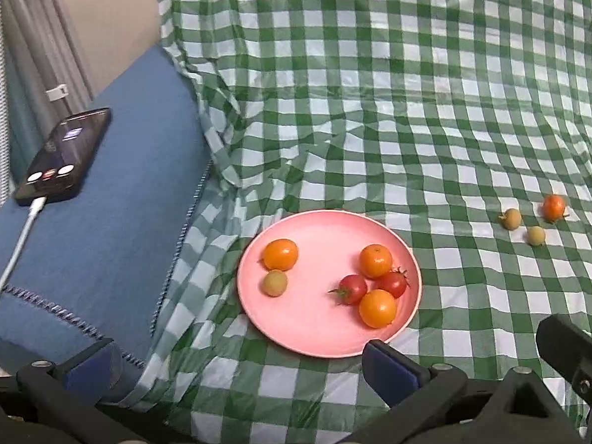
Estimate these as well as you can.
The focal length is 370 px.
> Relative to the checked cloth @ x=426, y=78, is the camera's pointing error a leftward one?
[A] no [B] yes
B
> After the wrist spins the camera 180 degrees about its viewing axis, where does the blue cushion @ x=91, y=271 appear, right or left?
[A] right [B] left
A
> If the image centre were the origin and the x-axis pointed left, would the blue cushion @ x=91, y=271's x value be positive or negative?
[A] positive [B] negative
A
